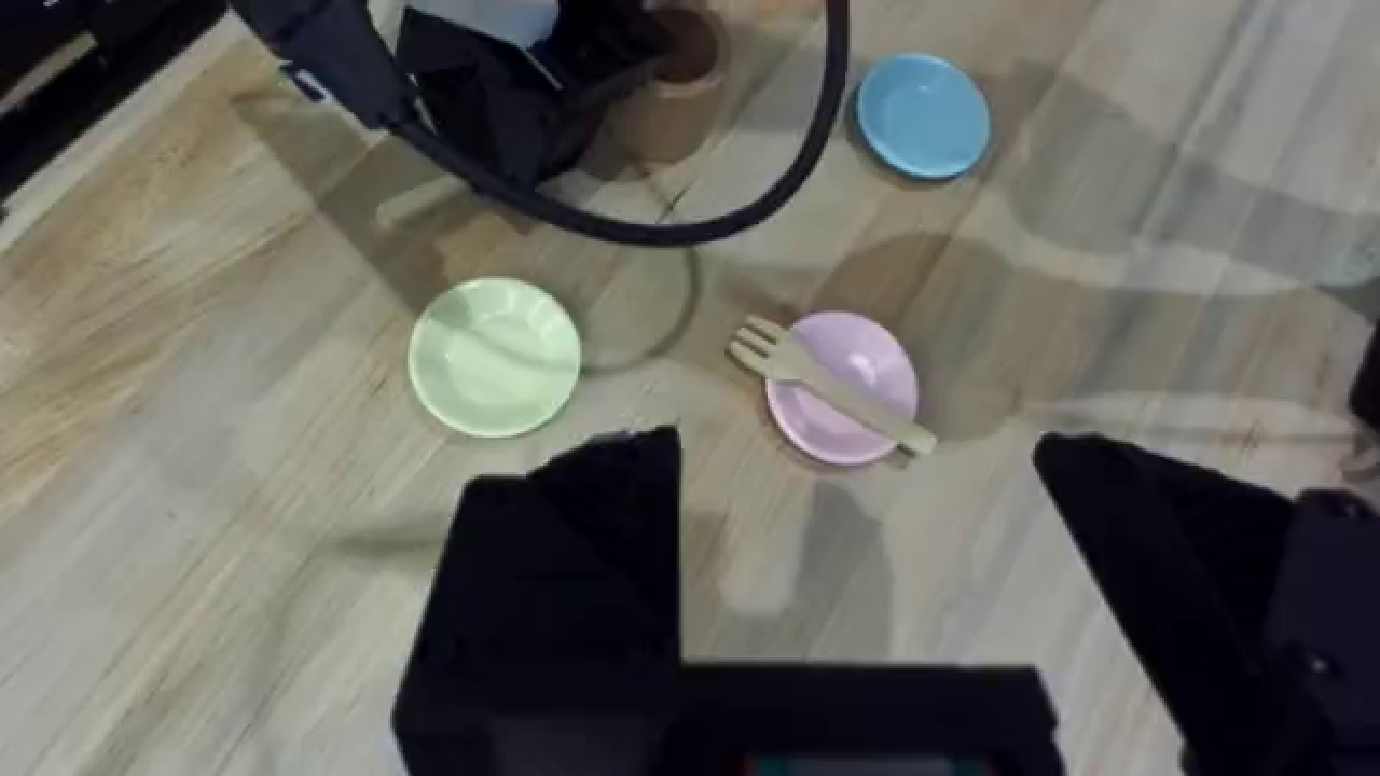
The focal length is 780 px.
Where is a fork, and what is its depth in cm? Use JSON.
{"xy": [768, 348], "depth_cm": 38.7}
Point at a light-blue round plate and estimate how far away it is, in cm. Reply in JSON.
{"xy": [921, 104], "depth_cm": 45.3}
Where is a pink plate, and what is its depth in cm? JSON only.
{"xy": [850, 343], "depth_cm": 40.5}
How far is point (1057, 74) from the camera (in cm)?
48.3
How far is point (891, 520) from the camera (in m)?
0.39
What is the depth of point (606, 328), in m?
0.40
